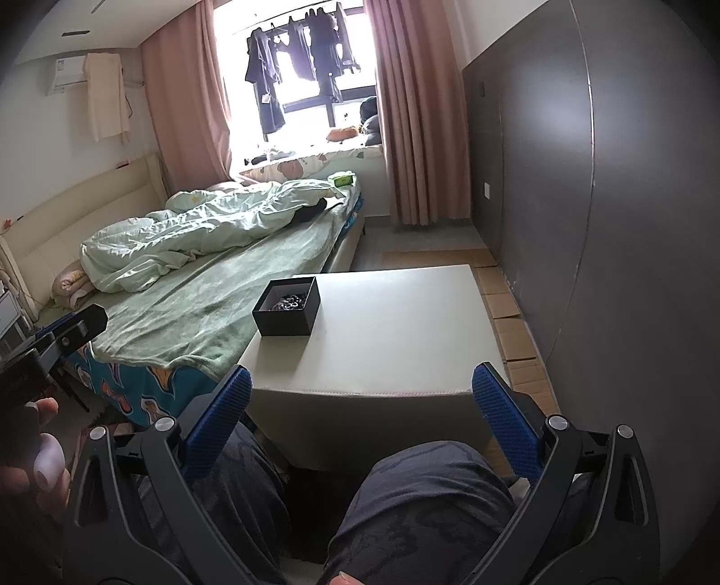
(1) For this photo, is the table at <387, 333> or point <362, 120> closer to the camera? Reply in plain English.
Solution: The table at <387, 333> is closer.
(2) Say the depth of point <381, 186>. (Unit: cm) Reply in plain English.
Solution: It's 200.7 centimeters away.
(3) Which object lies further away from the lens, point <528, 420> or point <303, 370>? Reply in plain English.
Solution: Point <303, 370>, I'd say.
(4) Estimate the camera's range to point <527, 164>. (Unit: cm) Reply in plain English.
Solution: Close to 86.6 centimeters.
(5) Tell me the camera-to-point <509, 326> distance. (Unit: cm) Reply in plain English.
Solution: Looks like 104.1 centimeters.
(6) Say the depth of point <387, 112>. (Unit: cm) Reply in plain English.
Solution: 157.3 centimeters.
